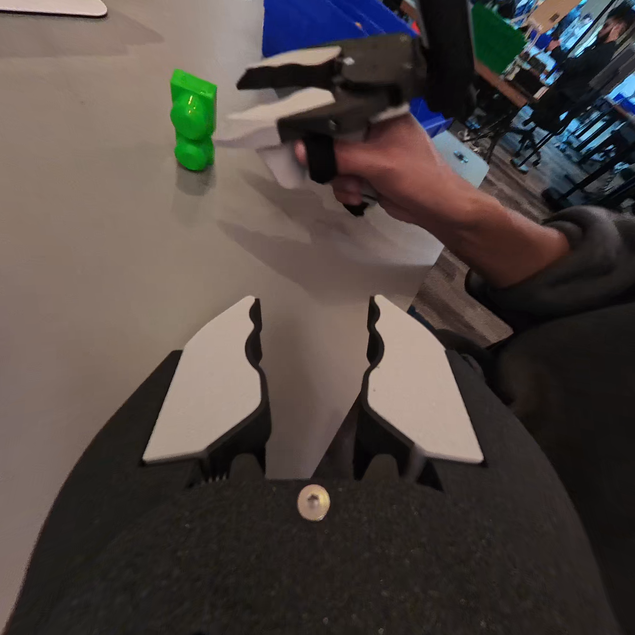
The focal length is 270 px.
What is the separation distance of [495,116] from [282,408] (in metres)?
1.979

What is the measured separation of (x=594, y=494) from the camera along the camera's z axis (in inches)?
7.36

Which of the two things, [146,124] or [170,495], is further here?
[146,124]

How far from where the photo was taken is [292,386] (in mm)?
191

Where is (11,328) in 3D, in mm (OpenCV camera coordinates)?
(-170, 6, 148)

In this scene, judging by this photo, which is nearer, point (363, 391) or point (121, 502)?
point (121, 502)

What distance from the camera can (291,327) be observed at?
21.3 cm

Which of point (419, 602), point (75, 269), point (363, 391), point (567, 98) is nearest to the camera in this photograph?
point (419, 602)

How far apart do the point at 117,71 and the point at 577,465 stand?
556 millimetres

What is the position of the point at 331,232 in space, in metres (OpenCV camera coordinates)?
(0.015, -0.092, 0.287)

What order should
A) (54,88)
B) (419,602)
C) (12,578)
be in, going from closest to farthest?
(419,602) → (12,578) → (54,88)

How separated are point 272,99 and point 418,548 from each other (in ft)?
1.587

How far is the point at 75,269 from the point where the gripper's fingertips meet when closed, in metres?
0.162

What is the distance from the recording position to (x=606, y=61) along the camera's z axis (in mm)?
2526

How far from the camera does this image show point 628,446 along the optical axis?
0.613 ft

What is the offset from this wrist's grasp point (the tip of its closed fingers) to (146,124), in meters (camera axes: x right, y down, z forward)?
(-0.165, -0.178, 0.116)

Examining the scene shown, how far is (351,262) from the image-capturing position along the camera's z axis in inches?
10.87

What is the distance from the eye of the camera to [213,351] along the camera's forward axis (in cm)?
9.0

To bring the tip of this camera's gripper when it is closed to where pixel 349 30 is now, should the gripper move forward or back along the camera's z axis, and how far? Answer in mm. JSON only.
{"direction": "forward", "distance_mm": 189}

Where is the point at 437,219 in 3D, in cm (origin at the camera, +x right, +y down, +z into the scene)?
(10.7, -8.8, 23.9)

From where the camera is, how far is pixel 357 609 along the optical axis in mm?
38

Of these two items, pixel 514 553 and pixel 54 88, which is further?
pixel 54 88

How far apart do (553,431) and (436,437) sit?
0.828 ft

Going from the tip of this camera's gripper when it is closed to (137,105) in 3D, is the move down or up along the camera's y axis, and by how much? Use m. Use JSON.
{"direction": "up", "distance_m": 0.202}

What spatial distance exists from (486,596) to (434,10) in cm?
23.7

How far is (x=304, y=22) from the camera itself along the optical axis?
35.8cm

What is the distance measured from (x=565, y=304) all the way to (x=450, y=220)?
157 mm
